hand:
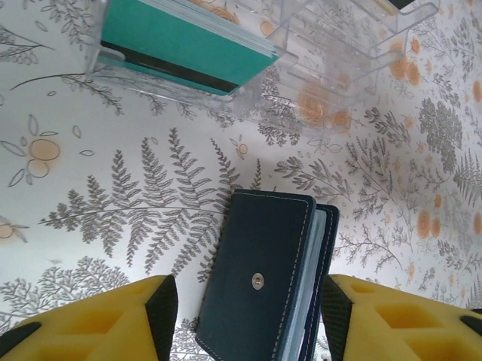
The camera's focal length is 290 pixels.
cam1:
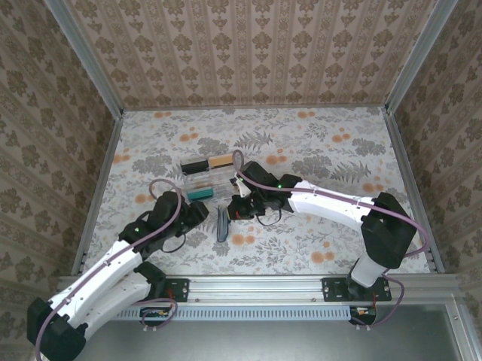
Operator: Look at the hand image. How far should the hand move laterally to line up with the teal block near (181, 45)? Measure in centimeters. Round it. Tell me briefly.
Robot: Around 3 centimeters left.
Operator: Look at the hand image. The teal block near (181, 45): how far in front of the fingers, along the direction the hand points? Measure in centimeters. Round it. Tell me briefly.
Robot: Close to 10 centimeters.
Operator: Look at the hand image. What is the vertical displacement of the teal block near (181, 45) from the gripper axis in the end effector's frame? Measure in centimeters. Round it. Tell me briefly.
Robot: Approximately 7 centimeters up.
